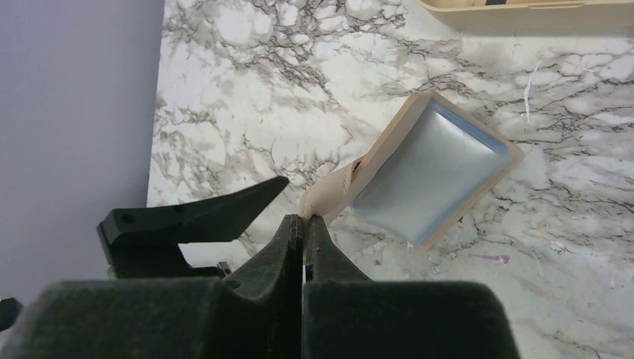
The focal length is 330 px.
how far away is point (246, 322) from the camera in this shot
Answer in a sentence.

The depth is 4.4 centimeters.

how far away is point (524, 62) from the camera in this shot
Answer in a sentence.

The depth is 21.4 centimeters.

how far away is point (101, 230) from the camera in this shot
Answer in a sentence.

The depth is 19.7 centimeters.

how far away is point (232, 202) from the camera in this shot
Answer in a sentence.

The depth is 23.2 centimeters.

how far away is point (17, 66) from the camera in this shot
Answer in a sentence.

The depth is 45.0 centimeters.

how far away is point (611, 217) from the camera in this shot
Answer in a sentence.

The depth is 19.0 centimeters.

